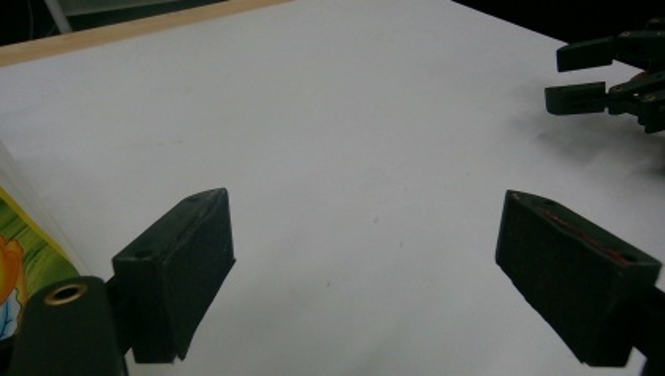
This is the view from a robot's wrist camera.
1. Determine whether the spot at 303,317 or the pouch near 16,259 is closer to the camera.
pouch near 16,259
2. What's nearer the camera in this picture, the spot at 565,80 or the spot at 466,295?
spot at 466,295
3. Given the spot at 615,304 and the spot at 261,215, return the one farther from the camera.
spot at 261,215
